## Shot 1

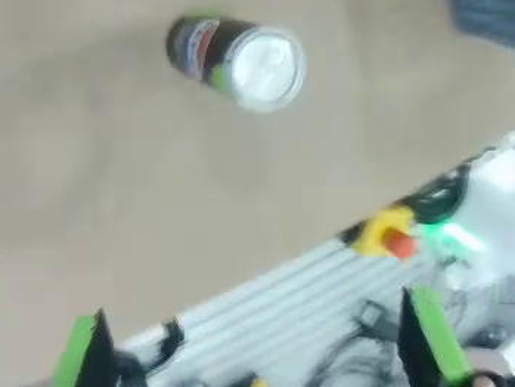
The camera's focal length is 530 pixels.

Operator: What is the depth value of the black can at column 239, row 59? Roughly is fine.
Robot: approx. 32 cm
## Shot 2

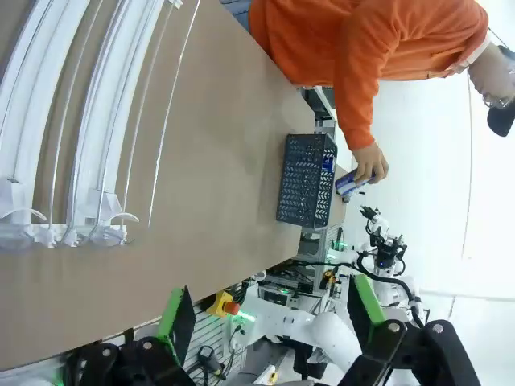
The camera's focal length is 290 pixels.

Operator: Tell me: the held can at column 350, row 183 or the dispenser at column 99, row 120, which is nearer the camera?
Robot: the dispenser
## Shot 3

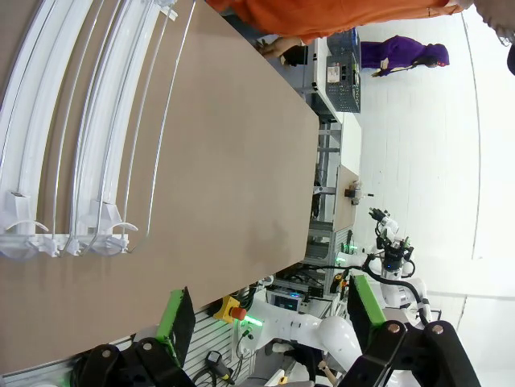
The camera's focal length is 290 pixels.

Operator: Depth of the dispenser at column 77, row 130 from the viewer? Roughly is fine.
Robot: approx. 29 cm
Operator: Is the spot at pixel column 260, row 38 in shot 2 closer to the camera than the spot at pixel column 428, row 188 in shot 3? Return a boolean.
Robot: true
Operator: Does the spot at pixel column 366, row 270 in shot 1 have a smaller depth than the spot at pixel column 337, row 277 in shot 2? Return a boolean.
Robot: true
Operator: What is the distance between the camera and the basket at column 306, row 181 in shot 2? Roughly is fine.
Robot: approx. 85 cm
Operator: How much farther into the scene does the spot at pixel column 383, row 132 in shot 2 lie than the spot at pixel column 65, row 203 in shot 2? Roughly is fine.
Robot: approx. 405 cm
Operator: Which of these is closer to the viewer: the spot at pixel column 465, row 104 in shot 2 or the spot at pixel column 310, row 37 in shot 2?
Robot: the spot at pixel column 310, row 37 in shot 2
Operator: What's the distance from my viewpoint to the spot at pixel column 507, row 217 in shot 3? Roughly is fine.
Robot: approx. 335 cm
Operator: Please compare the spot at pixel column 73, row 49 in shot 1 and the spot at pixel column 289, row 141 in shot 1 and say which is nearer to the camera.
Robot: the spot at pixel column 73, row 49 in shot 1
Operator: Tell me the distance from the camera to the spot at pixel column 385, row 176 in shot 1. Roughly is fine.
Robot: approx. 60 cm
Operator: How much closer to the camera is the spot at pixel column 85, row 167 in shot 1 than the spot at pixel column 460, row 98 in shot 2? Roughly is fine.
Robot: 333 cm
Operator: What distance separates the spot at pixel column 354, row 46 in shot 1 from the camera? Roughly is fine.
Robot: approx. 52 cm
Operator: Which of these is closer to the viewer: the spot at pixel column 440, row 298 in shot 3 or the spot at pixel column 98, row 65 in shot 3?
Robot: the spot at pixel column 98, row 65 in shot 3
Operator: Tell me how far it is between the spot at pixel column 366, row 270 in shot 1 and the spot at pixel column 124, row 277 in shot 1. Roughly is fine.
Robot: approx. 47 cm
